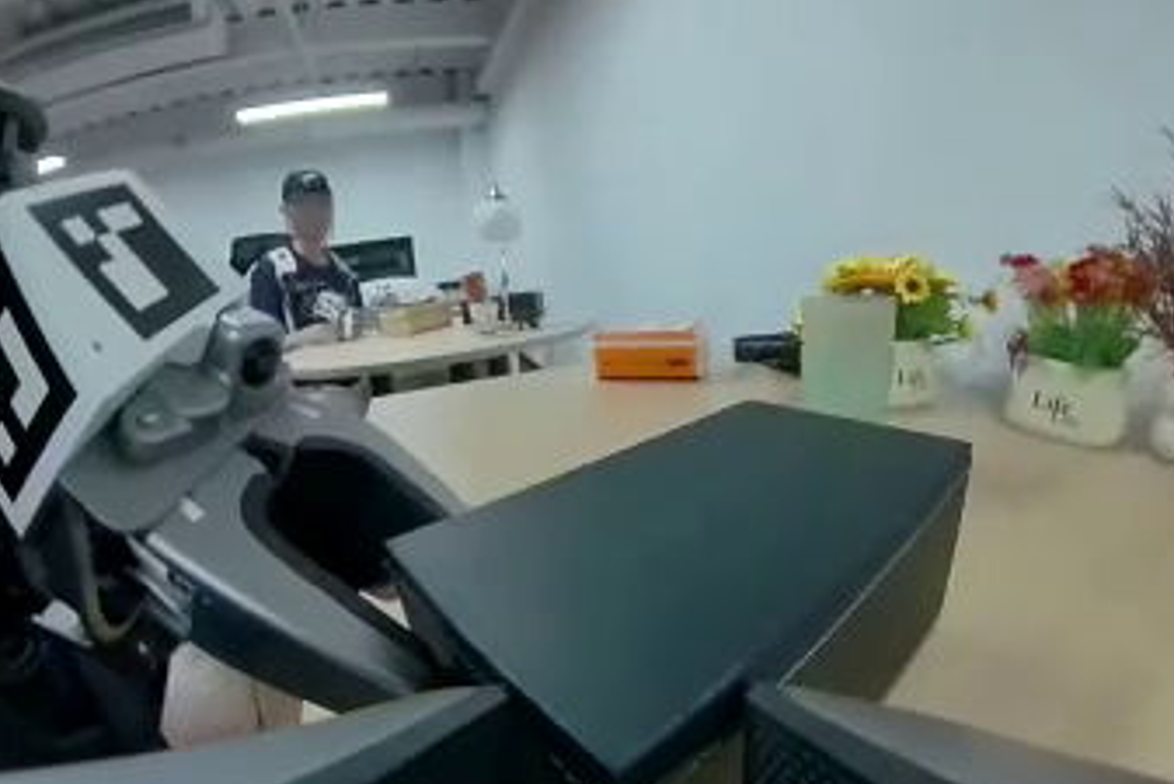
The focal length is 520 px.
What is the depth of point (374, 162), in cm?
397.2
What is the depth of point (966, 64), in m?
0.764
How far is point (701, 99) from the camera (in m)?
1.501
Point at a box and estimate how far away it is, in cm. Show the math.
Pixel: (618, 350)
Endpoints: (593, 351), (705, 351)
Size in pixels = 705 - 593 = 112 px
True size ≈ 15.9 cm
Distance from the camera = focal length × true size / size in pixels = 520 × 15.9 / 112 = 73.8 cm
